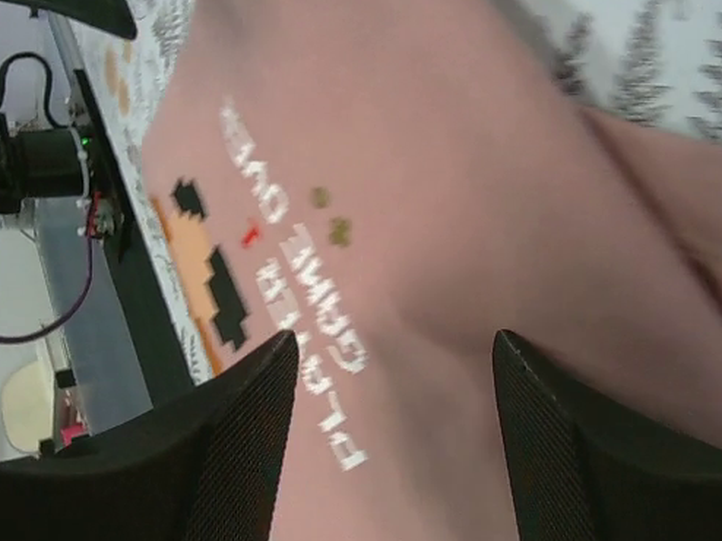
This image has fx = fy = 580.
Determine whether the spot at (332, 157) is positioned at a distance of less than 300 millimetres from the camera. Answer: yes
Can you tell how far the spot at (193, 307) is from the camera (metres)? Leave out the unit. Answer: 0.265
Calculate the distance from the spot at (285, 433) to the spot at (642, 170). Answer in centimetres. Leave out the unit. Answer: 9.8
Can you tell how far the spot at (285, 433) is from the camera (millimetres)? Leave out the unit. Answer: 135
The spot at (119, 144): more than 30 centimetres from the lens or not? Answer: yes
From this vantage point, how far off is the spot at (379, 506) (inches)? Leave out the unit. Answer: 7.0
